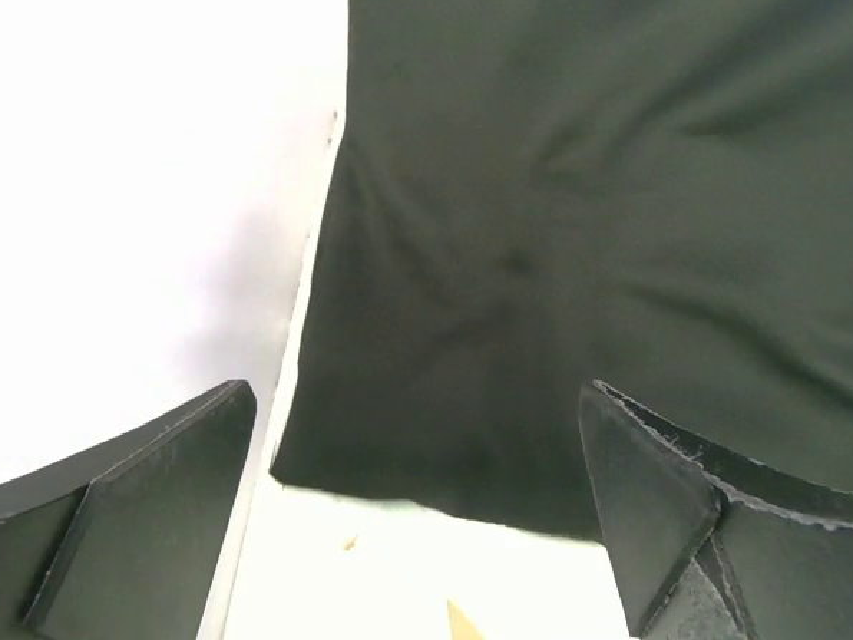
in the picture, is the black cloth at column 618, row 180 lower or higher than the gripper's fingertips The black cloth at column 618, row 180 is higher in the picture.
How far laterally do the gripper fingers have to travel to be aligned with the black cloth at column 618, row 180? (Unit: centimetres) Estimate: 7.5 cm to the right.
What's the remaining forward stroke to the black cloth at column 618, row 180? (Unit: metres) Estimated 0.095 m.
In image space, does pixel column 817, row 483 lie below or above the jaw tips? In the photo, pixel column 817, row 483 is below the jaw tips.
